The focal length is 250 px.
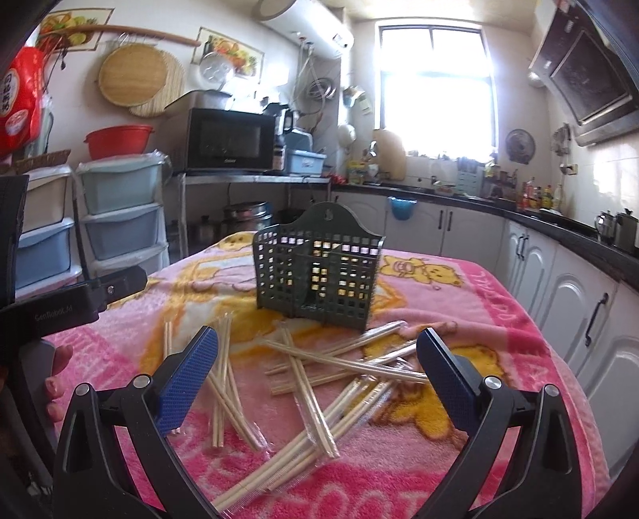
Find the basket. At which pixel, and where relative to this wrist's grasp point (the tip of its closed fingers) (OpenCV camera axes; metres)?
(320, 272), offset (0.003, -0.024, 0.210)

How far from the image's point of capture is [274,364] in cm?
25.5

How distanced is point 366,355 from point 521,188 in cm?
204.6

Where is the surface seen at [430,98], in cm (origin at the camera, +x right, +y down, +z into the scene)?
(106.0, -154.5, 173.9)

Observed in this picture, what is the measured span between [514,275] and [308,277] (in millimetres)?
1172

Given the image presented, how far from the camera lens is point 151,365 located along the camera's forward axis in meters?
0.22

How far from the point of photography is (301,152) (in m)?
1.44

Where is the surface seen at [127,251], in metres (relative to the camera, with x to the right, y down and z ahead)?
(-0.680, -0.039, 0.686)

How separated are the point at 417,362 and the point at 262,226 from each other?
1.07 metres

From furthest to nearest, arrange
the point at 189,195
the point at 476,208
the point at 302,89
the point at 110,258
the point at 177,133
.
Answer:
the point at 302,89, the point at 476,208, the point at 189,195, the point at 177,133, the point at 110,258

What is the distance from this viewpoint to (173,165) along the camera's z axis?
830 mm

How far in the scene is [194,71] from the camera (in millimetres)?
923

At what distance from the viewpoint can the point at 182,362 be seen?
2.93 inches

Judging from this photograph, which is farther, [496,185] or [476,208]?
[496,185]

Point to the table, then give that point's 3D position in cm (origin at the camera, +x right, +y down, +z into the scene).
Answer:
[499,304], at (37.0, 8.4, 39.2)

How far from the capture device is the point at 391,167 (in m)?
1.98

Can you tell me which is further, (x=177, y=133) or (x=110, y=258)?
(x=177, y=133)

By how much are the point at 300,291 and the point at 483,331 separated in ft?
0.92

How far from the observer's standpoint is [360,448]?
157 millimetres
